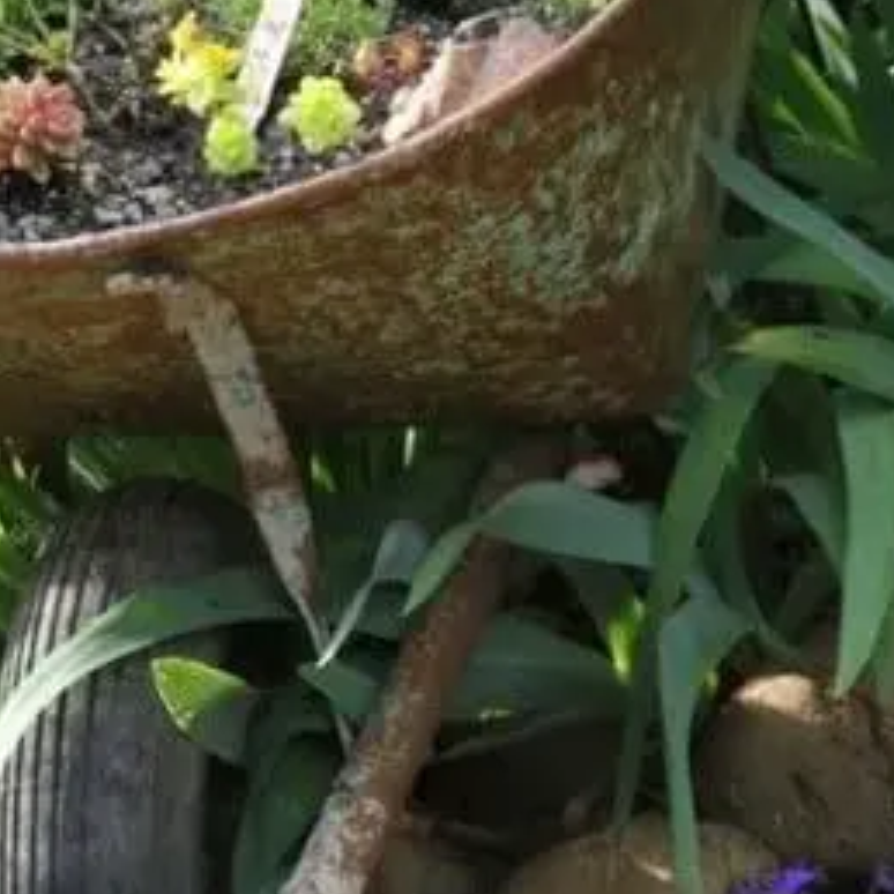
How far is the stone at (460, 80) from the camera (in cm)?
257.2
